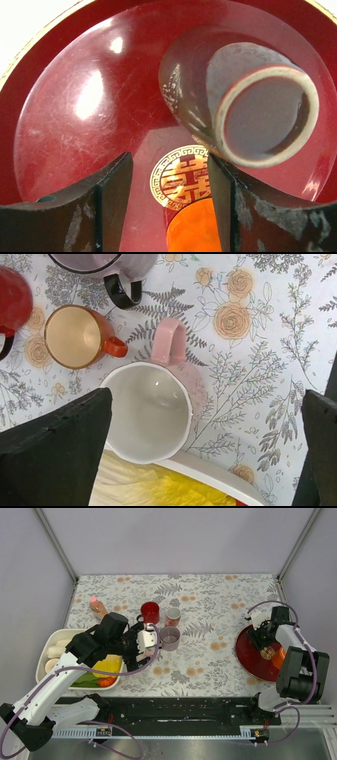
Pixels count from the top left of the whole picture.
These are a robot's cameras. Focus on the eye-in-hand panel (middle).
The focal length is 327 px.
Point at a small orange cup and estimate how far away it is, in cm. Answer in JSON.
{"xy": [75, 336], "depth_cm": 32.7}
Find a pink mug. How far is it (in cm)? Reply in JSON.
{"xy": [152, 407], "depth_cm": 35.9}
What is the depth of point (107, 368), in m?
0.381
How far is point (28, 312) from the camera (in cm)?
38.3
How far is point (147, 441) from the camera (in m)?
0.286
